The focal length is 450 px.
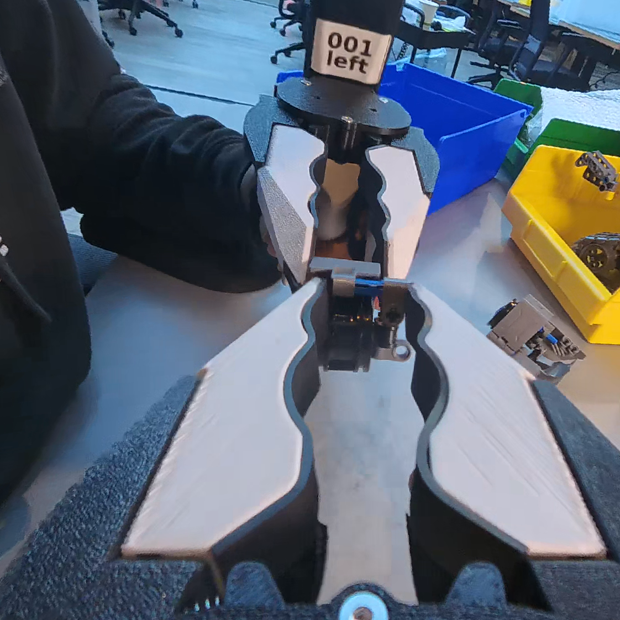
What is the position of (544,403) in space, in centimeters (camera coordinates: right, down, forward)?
(4.6, 1.8, 8.1)

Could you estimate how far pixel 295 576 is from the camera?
204 millimetres

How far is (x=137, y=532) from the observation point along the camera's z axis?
0.220 ft

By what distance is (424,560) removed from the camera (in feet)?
0.691

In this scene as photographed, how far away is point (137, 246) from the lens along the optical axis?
378 millimetres

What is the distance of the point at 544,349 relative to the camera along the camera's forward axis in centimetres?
32.9

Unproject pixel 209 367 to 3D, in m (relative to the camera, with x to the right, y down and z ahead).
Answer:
(-0.021, 0.013, 0.101)

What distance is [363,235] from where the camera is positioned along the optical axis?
0.812 feet

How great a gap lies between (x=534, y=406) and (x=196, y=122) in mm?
343

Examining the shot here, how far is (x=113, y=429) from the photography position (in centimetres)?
26.0

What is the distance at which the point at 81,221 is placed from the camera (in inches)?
15.67

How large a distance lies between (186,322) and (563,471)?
11.60 inches

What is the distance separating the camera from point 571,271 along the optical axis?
0.361 meters

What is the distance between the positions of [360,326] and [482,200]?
1.657ft

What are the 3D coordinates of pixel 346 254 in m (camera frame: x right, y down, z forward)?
(0.023, -0.032, 0.259)
